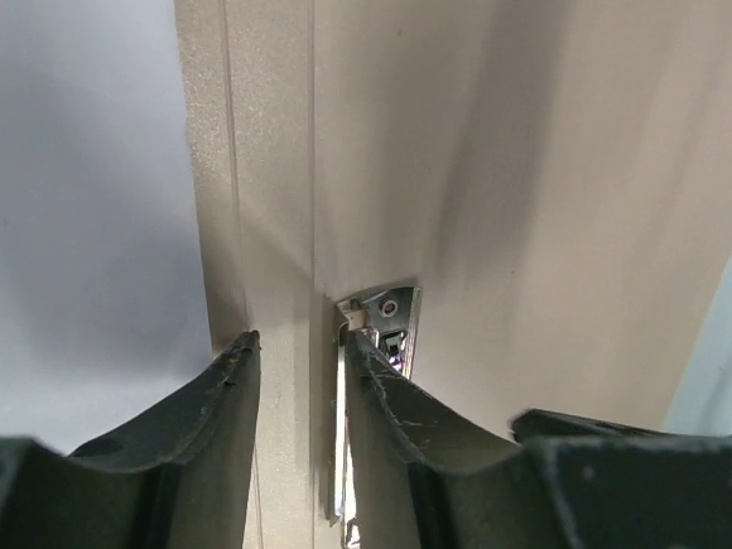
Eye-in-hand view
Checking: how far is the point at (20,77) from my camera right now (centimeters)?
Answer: The point at (20,77) sits about 8.9 centimeters away.
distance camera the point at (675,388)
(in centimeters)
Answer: I'd say 33.7 centimeters.
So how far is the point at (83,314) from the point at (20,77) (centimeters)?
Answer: I get 5.4 centimeters.
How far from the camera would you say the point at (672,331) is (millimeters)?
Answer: The camera is 297 millimeters from the point at (672,331).
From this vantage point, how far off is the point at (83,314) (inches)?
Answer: It's about 4.6 inches away.
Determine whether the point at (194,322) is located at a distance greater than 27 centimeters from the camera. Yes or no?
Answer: no
